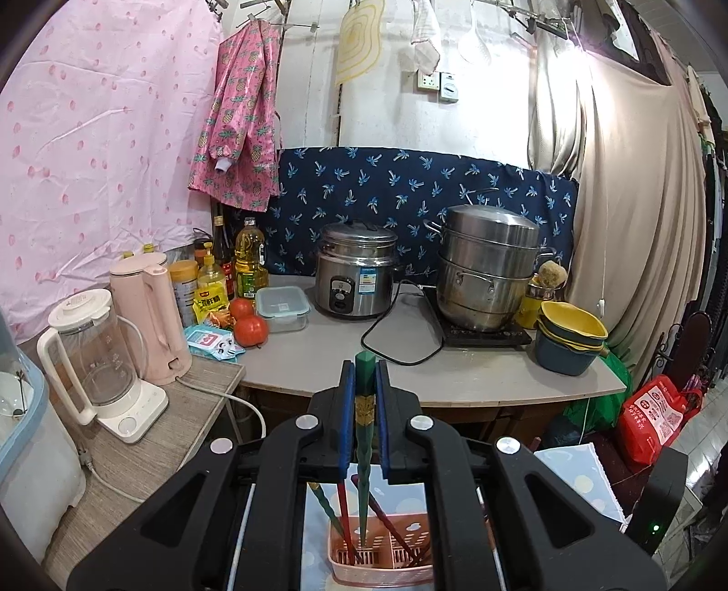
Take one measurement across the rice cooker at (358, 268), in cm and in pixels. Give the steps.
Real size ≈ 22.8 cm
Edges: (316, 267), (394, 270)
Apparent size = sqrt((394 - 316)^2 + (270 - 267)^2) = 78 px
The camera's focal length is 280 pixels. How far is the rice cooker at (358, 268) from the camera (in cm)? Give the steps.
Distance from the camera = focal length * real size / apparent size = 280 * 22.8 / 78 = 81.8 cm
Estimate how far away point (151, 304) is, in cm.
39.2
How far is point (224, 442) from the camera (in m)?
0.065
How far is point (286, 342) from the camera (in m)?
0.705
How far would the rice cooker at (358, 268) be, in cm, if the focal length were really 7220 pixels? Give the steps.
Distance from the camera = focal length * real size / apparent size = 7220 * 22.8 / 78 = 2110.5 cm
